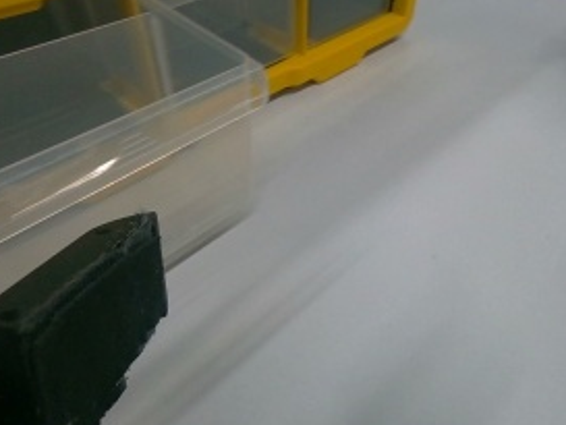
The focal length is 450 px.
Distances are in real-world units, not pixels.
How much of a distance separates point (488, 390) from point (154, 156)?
168 millimetres

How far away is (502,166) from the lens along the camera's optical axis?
0.289 meters

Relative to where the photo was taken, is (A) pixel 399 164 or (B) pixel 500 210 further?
(A) pixel 399 164

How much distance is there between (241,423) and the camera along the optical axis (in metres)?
0.186

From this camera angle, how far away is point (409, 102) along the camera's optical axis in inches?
13.50

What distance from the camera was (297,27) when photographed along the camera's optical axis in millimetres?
326

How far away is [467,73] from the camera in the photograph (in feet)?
1.225

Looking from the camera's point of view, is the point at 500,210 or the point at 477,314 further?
the point at 500,210

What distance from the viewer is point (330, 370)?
19.9cm

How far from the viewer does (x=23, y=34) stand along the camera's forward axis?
0.696 ft

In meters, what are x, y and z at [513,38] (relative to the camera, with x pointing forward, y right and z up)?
(0.422, 0.232, 0.177)

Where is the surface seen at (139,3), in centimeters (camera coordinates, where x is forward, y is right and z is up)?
(22.5, -6.8, 10.2)

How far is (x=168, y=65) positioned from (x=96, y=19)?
0.138 ft

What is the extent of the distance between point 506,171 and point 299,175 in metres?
0.140

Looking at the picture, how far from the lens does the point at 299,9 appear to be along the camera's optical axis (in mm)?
315

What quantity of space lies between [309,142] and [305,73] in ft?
0.213

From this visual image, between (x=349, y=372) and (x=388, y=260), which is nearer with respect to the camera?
(x=349, y=372)
